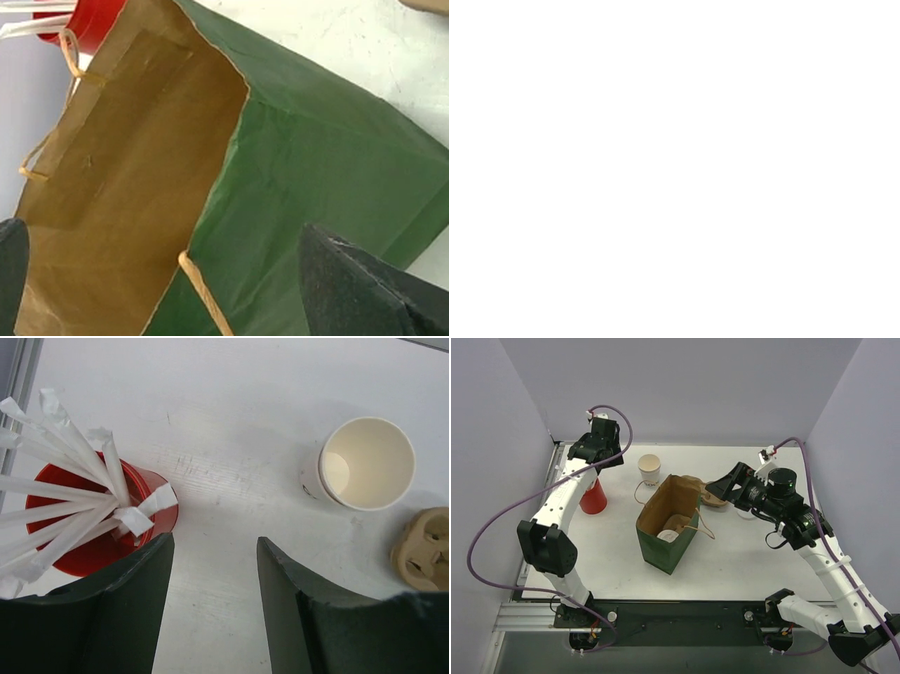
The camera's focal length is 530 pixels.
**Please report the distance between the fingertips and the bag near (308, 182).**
123 mm

